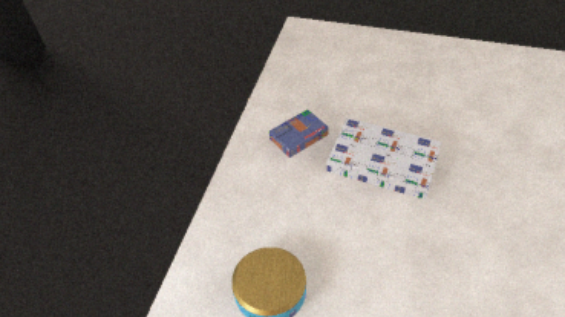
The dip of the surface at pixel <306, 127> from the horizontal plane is 1°.
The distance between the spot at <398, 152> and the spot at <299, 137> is 14.4 centimetres.
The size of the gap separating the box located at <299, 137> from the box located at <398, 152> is 2.1 centimetres.
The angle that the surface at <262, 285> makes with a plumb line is 90°.
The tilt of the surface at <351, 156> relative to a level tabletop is 1°.
